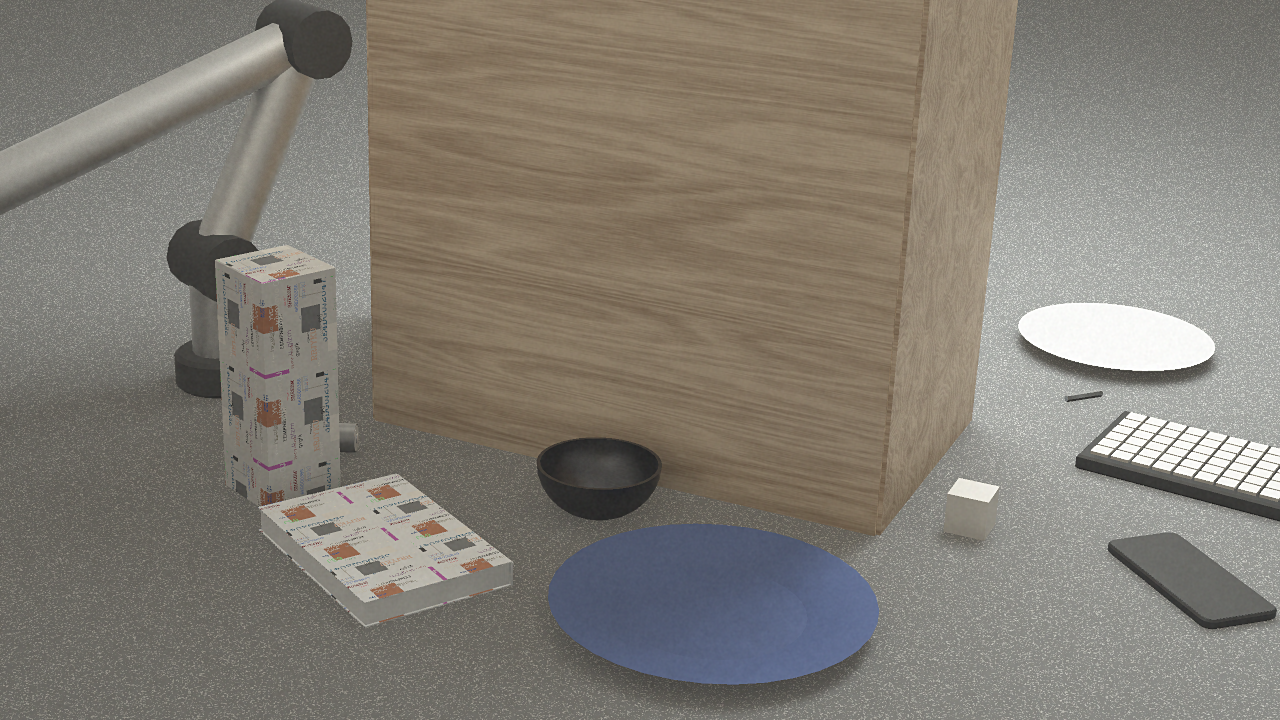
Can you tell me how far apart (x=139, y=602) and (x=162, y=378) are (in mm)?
451

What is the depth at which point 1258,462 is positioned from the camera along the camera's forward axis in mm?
1689

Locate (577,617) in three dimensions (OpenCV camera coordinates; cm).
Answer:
(-4.6, 19.0, 138.2)

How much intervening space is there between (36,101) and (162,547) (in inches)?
59.77

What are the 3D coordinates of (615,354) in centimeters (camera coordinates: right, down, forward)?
(-2.1, -0.5, 160.5)

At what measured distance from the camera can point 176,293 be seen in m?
2.043

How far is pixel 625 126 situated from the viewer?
1531 millimetres

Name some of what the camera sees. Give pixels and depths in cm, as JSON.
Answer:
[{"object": "plate", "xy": [713, 604], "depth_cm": 142.6}, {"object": "bowl", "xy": [598, 471], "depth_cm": 161.5}]

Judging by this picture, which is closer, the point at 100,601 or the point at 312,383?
the point at 100,601

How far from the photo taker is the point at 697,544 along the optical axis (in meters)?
1.503

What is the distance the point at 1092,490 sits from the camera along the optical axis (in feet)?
5.425

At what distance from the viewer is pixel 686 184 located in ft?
5.001

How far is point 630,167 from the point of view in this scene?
1.541m

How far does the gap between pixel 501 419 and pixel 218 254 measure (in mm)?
308

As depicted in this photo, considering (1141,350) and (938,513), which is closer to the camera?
(938,513)

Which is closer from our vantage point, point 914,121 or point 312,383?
point 914,121

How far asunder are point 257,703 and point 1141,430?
87.9 centimetres

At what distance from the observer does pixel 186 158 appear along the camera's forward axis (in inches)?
100.26
